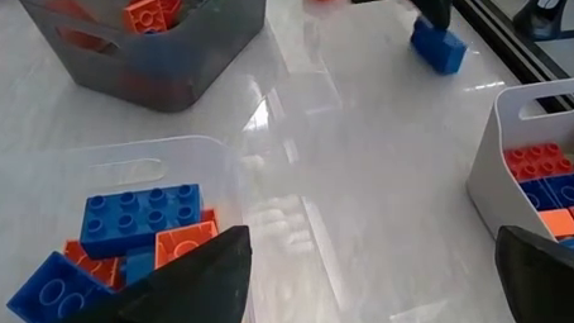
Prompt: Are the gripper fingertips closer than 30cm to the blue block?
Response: Nope.

